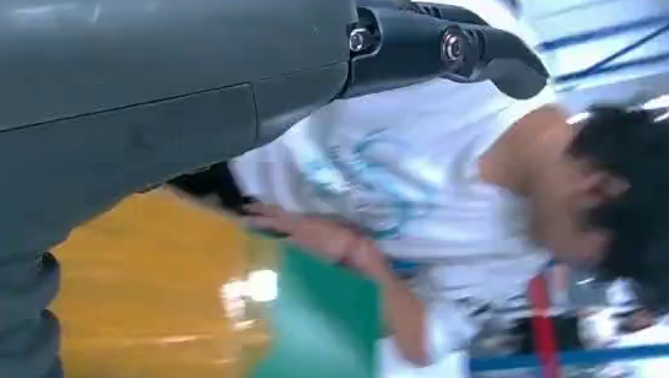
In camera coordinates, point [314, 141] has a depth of 0.64 metres.
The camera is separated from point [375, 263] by 0.71 metres.
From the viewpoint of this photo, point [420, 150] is 0.62 metres away.
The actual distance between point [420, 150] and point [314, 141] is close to 0.13 metres.
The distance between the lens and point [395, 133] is 0.62 metres.
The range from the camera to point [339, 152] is 0.64 metres.
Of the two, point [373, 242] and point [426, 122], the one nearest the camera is point [426, 122].
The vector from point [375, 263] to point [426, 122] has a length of 0.21 metres.
